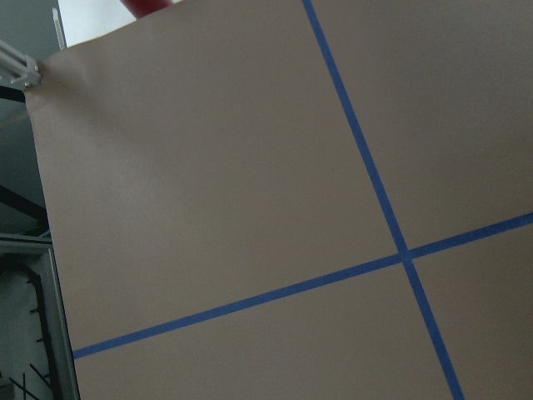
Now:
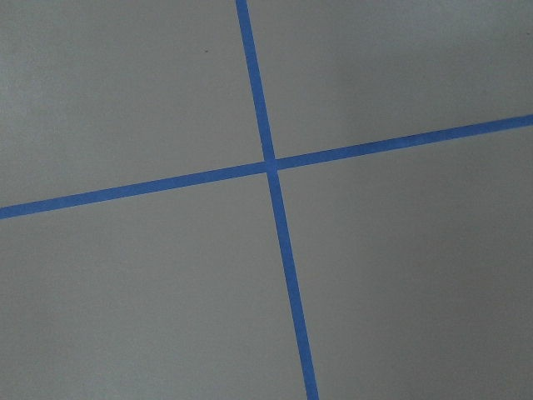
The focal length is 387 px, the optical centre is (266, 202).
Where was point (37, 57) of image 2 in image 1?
[202, 194]
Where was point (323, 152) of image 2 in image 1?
[449, 237]
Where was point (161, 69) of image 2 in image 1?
[297, 188]
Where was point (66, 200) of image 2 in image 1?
[237, 304]
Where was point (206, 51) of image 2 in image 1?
[331, 167]
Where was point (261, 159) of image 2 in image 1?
[396, 251]
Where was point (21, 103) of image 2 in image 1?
[194, 231]
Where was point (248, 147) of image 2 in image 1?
[381, 241]
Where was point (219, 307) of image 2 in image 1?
[378, 386]
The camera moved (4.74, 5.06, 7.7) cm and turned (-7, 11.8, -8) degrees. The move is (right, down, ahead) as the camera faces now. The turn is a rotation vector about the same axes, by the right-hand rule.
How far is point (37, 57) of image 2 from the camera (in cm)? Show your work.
Match in image 1: (202, 194)
Lens distortion: small
Without the rotation = (202, 194) rotated by (7, -11.8, 8) degrees = (120, 129)
Parallax in x = 120 - 37 = 83 px
Pixels from centre = 120 - 266 = -146 px
Depth = (focal length * move right - pixels from centre * move ahead) / parallax = (387 * 4.74 - (-146) * 7.7) / 83 = (1834.38 - (-1124.2)) / 83 = 2958.58 / 83 = 35.6 cm
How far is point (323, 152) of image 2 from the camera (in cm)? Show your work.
Match in image 1: (449, 237)
Lens distortion: small
Without the rotation = (449, 237) rotated by (7, -11.8, 8) degrees = (355, 207)
Parallax in y = 207 - 152 = 55 px
Pixels from centre = 207 - 202 = 5 px
Depth = (focal length * move down - pixels from centre * move ahead) / parallax = (387 * 5.06 - 5 * 7.7) / 55 = (1958.22 - 38.5) / 55 = 1919.72 / 55 = 34.9 cm
